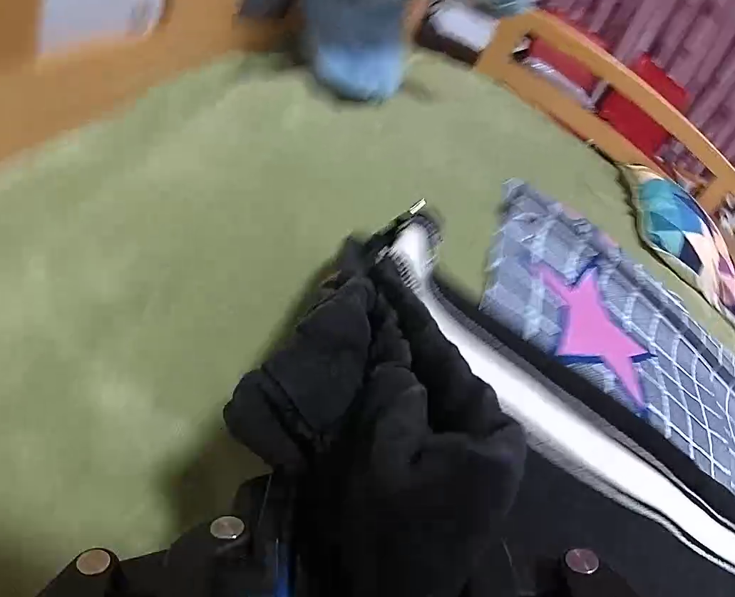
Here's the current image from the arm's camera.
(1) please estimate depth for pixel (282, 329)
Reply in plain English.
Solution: 210 mm from the camera.
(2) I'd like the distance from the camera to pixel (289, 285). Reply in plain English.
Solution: The depth is 233 mm.
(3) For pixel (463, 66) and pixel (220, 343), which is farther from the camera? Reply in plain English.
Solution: Pixel (463, 66) is deeper.
